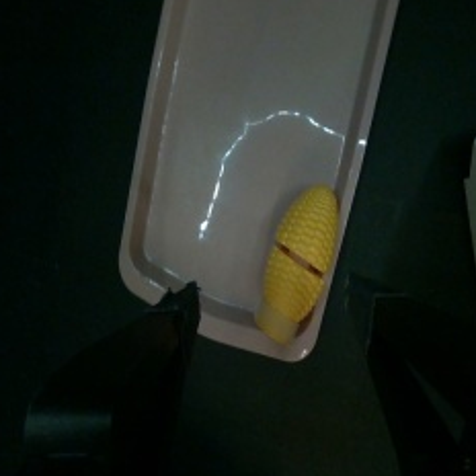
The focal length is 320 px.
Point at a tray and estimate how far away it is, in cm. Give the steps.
Position in the image: (253, 101)
Edges: (139, 133), (356, 180)
Size in pixels = √((356 − 139)² + (180 − 133)²) = 222 px
Real size ≈ 14.4 cm
Depth = focal length × real size ÷ size in pixels = 320 × 14.4 ÷ 222 = 20.8 cm
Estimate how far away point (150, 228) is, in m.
0.23
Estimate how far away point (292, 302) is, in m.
0.19
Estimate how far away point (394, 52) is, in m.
0.20
